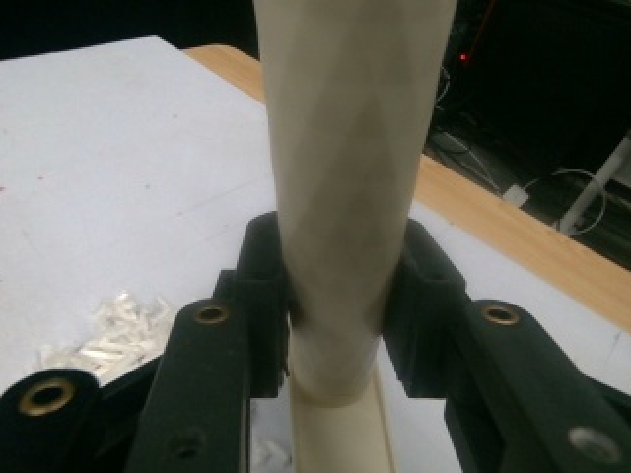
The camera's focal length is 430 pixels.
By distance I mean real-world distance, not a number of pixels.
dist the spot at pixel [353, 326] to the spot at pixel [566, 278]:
11.5 inches
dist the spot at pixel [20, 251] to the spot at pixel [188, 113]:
7.5 inches
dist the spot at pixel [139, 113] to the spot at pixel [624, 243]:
67.1 inches
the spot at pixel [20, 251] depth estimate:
9.0 inches
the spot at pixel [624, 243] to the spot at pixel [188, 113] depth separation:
45.8 inches
